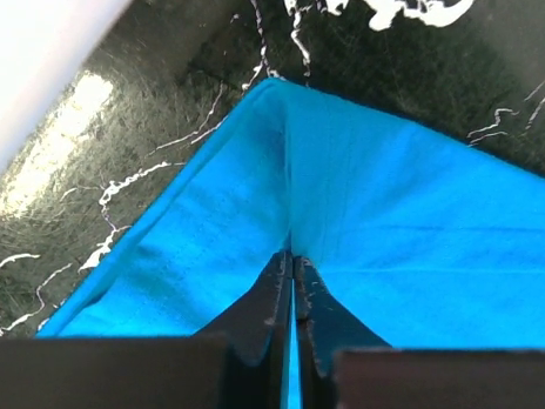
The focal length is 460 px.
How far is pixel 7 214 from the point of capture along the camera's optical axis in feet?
0.515

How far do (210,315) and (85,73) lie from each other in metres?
0.092

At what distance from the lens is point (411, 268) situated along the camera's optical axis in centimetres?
17.0

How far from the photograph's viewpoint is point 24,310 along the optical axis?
0.560ft

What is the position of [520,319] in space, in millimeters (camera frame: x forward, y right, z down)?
(182, 103, 47)

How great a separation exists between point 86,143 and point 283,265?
0.074 meters

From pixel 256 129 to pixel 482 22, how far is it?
7.9 cm

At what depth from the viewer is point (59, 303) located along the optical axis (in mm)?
170

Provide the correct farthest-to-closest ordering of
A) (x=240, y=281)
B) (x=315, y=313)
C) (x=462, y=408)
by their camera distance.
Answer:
1. (x=240, y=281)
2. (x=315, y=313)
3. (x=462, y=408)

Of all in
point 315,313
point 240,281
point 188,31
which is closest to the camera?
point 315,313

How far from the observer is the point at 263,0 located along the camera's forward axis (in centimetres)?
13.6

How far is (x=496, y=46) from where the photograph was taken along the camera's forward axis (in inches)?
5.62

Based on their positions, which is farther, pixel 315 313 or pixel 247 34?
pixel 247 34

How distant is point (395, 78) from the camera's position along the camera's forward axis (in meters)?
0.145

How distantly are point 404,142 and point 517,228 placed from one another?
0.058 m

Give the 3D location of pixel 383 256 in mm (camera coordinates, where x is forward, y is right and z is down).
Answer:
(167, 41, 19)

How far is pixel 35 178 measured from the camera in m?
0.153

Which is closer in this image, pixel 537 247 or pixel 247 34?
pixel 247 34

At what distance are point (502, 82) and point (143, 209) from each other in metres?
0.127

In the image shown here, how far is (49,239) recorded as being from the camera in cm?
16.1

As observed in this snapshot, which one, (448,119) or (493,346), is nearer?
(448,119)

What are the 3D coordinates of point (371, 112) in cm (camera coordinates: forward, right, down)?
(14.8, 3.2, -3.0)

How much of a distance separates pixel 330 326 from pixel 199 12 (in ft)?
0.325
